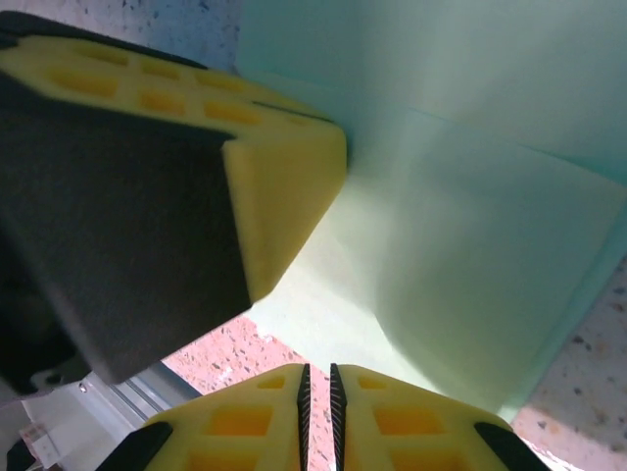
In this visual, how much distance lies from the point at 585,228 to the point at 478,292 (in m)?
0.025

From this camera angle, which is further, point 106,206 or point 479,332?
point 479,332

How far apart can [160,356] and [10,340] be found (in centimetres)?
2.8

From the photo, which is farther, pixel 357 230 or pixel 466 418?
pixel 357 230

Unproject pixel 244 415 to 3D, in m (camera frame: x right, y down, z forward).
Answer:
(-0.013, 0.032, 0.070)

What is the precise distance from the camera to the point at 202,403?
0.069m

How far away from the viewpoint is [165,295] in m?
0.067

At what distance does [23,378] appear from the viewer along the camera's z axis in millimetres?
76

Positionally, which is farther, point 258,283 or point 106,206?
point 258,283

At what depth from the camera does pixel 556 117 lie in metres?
0.066

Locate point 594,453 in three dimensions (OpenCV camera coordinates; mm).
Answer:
(61, 47, 84)

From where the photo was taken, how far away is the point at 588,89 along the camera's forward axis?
0.062m

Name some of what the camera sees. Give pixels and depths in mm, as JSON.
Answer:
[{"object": "paper", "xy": [471, 196], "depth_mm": 79}]

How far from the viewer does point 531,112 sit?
0.068 meters

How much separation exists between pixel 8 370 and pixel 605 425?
121mm

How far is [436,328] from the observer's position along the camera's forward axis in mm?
97

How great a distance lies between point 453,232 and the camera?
8.5 centimetres

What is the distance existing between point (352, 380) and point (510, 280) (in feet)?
0.129
